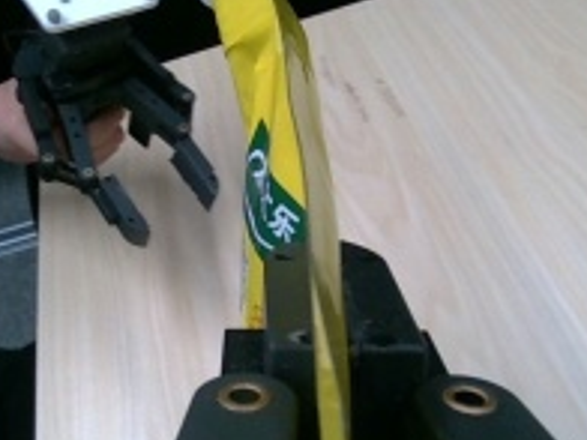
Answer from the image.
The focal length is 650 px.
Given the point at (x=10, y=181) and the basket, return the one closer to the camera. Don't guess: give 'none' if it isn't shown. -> none
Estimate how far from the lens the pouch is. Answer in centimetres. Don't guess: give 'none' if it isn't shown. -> Roughly 10.9 cm.
